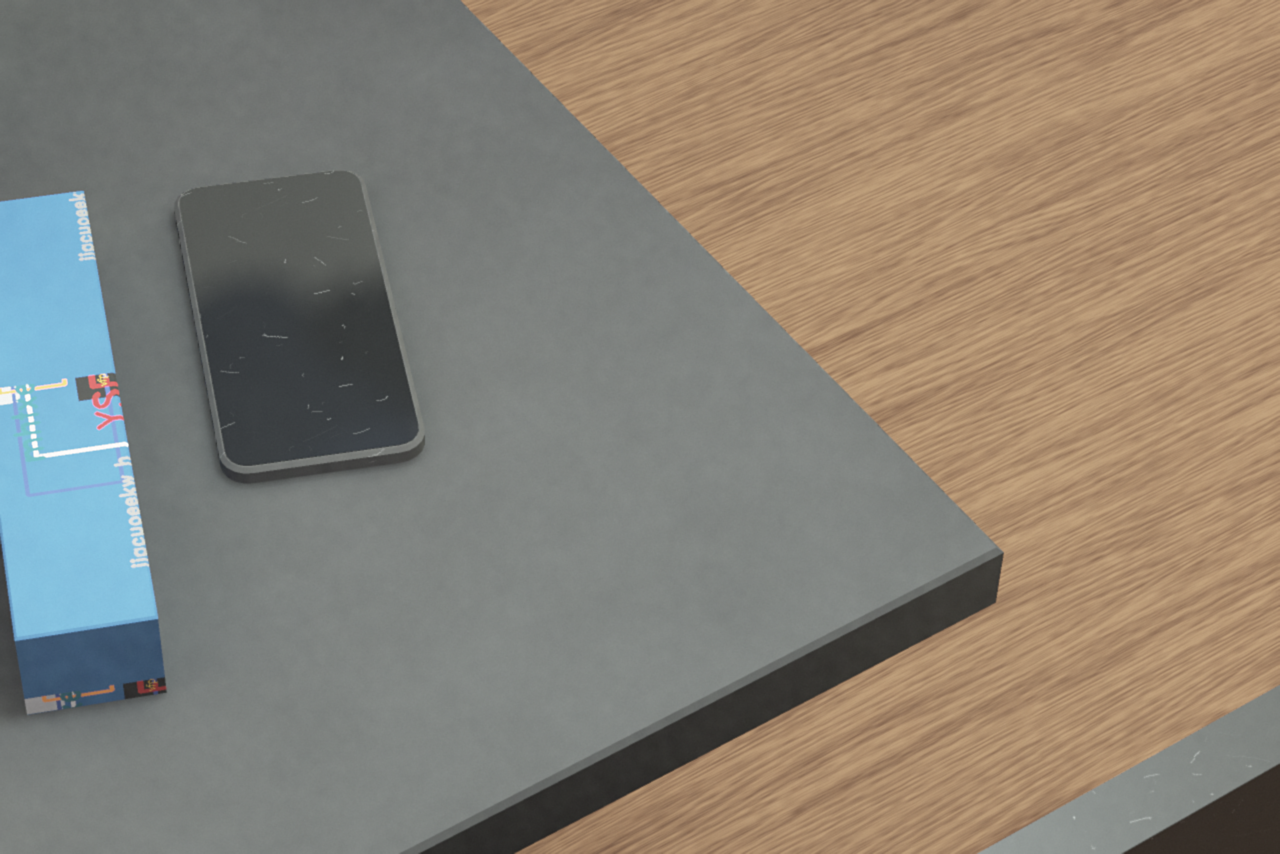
Input: Who is nearer to the camera, the spot at (38, 417) or the spot at (541, 93)?
a: the spot at (541, 93) b: the spot at (38, 417)
Output: b
Input: Measure the spot at (38, 417) to the box at (68, 472), straight line.
a: 1.3 cm b: 2.8 cm
Output: b
Input: Straight-line distance, the spot at (1173, 313) to the phone at (297, 327)?
a: 123.9 cm b: 26.5 cm c: 57.2 cm
Output: a
Input: Please report the distance between the lens and the box at (68, 472).
a: 73.2 cm b: 108.4 cm
Output: b
Input: How far does the phone at (297, 327) lie from the point of view of this shot?
a: 117.6 cm b: 63.0 cm
Output: a
